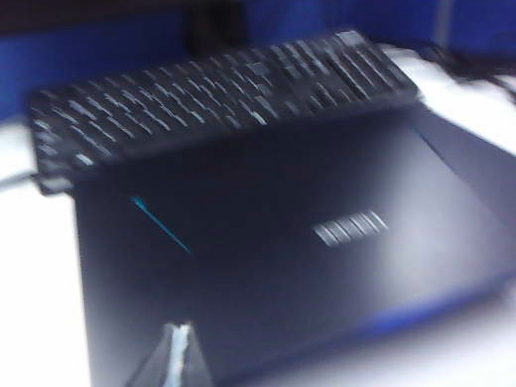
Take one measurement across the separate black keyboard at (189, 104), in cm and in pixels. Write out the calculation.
Actual size: about 43.4 cm
Edge pixels: (33, 144), (384, 55)
Apparent size = sqrt((384 - 33)^2 + (144 - 55)^2) = 362 px
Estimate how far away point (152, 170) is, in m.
0.39
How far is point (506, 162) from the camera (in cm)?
36.6
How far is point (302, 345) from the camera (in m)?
0.23
